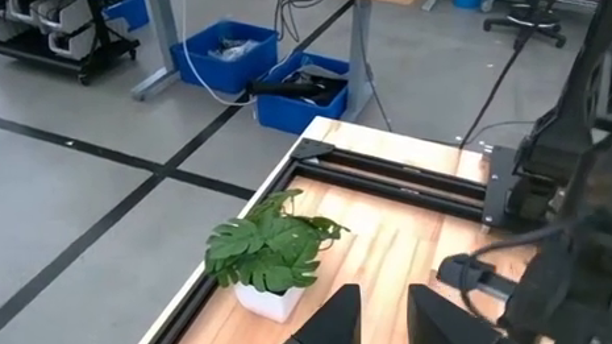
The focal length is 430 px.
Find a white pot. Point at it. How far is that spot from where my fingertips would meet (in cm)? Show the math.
Where the fingertips would meet: at (386, 306), depth ≈ 11.0 cm
White pot: at (274, 306), depth ≈ 47.3 cm
Forward = object depth − fingertip depth = 47.3 − 11.0 = 36.3 cm
Right of the fingertips ≈ -9.1 cm
Down from the fingertips ≈ 6.4 cm
Distance = √(forward² + right² + down²) = √(36.3² + (-9.1)² + 6.4²) = 38.0 cm
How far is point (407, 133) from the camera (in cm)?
240.3
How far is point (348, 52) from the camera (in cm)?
305.1
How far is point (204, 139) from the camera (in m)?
2.24
